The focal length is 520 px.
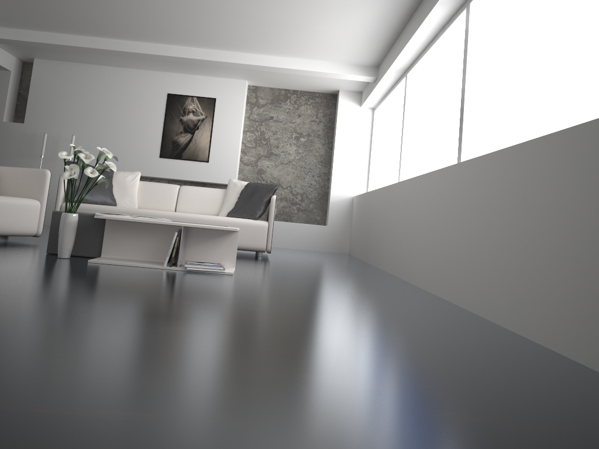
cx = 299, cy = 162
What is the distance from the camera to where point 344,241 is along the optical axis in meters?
7.76

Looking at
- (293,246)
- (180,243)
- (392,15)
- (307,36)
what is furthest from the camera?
(293,246)

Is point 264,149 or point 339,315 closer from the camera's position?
point 339,315

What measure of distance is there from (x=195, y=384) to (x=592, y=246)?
143 cm

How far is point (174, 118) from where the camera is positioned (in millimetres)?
7854

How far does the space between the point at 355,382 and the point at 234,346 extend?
0.42 meters

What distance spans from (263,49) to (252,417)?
5.78m

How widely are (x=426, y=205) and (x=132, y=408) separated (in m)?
3.17

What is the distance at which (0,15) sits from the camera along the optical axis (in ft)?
20.1

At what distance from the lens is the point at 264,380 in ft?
4.20

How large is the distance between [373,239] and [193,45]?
3.30 m

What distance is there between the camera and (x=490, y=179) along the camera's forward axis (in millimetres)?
2753

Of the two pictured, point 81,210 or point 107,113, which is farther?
point 107,113

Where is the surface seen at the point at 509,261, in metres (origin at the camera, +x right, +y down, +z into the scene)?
(0.99, 0.47, 2.43)

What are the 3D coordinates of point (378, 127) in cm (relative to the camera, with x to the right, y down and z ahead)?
(121, -54, 791)

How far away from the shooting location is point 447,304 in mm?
3065

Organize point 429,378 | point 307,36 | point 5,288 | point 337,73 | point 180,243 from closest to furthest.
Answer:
point 429,378, point 5,288, point 180,243, point 307,36, point 337,73

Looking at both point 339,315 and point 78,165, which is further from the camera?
point 78,165

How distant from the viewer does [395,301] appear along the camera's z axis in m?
2.97

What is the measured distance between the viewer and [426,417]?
1.13 meters

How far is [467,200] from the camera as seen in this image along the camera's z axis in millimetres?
3068

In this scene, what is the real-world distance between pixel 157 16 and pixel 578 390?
210 inches

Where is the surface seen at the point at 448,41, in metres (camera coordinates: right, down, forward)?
(1.44, -1.17, 4.98)
